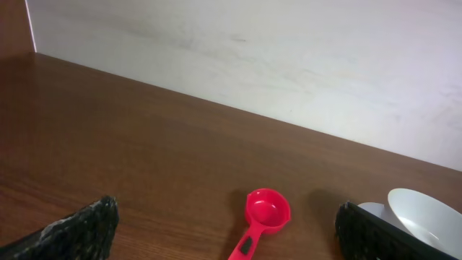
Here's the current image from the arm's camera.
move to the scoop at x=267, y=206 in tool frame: 0.050 metres right, 0.165 metres down, 0.175 metres forward
